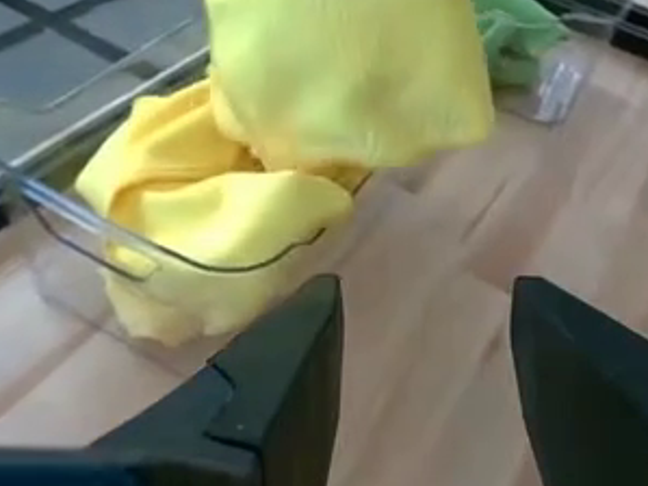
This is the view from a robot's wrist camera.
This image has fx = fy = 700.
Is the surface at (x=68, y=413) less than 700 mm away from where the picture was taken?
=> yes
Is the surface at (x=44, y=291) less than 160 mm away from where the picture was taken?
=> no
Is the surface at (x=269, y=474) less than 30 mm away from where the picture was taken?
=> no
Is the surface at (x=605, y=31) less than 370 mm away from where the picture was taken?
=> no
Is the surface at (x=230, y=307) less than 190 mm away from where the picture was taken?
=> no
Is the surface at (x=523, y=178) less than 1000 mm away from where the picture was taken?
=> yes
